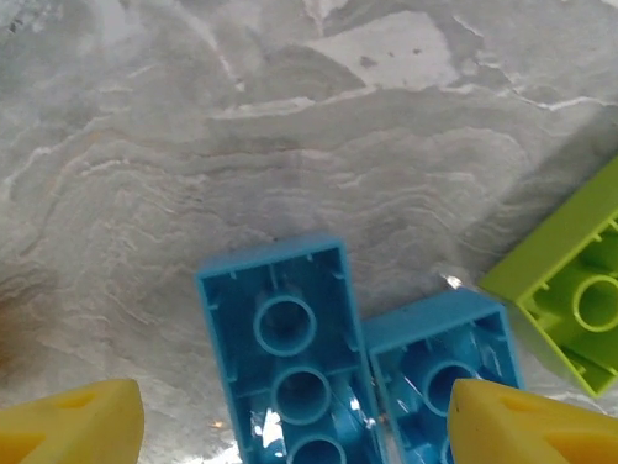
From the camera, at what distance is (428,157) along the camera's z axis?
126 millimetres

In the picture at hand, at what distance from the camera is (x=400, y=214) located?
4.99 inches

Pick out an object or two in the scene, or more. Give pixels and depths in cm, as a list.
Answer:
- lime lego (616, 261): 11.5 cm

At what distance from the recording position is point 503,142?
128mm

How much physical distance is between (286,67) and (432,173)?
0.151ft

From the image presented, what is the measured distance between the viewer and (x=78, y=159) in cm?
11.4

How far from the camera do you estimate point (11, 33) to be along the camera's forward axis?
10.9 cm

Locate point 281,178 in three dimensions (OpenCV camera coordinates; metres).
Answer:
(-0.007, -0.013, 0.121)

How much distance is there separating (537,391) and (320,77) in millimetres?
105

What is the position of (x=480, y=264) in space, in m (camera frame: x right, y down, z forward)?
(0.046, 0.009, 0.131)

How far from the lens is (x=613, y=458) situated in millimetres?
70

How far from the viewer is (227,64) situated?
4.59 inches

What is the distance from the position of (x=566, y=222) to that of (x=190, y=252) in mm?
93

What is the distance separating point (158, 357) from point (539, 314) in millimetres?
96

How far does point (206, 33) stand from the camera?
0.378ft
